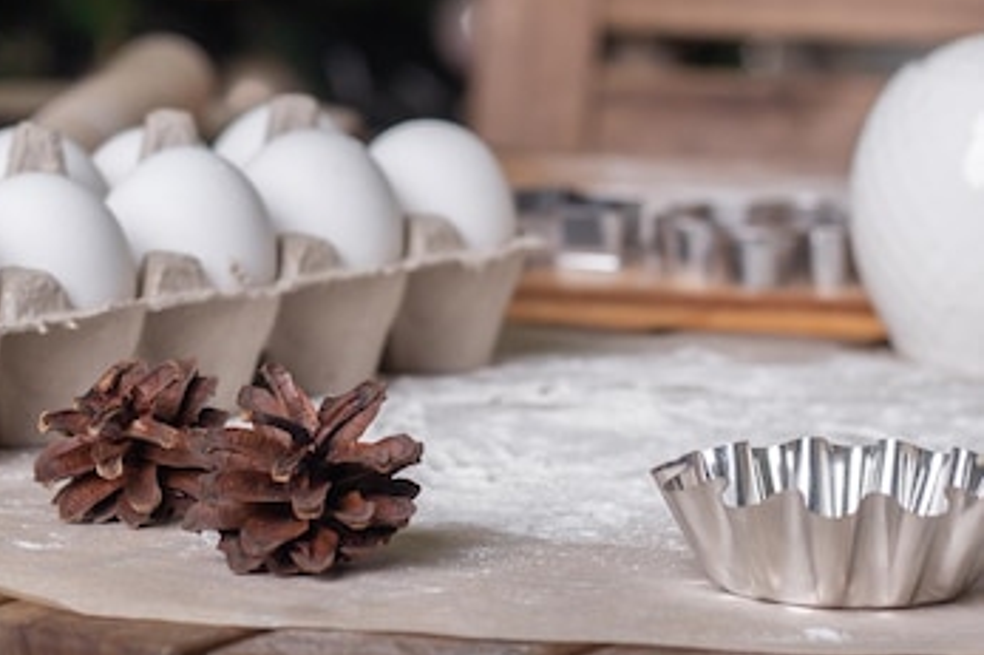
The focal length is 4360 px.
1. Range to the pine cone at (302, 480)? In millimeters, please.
983
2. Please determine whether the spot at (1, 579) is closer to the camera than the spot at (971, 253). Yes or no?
Yes.
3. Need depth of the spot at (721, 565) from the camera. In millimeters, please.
974
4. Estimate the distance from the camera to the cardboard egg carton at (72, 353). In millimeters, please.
1099
